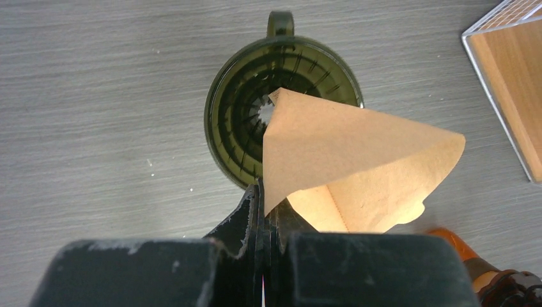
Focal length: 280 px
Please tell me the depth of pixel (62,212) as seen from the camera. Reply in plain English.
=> Pixel (62,212) sits about 14.6 inches away.
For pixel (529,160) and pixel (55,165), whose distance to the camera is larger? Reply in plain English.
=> Pixel (529,160) sits farther back.
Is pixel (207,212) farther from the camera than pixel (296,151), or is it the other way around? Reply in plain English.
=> I think pixel (207,212).
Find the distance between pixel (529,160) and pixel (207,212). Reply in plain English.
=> approx 21.1 inches
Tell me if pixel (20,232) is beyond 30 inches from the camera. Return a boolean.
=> False
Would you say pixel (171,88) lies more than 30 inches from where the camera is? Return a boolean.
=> False
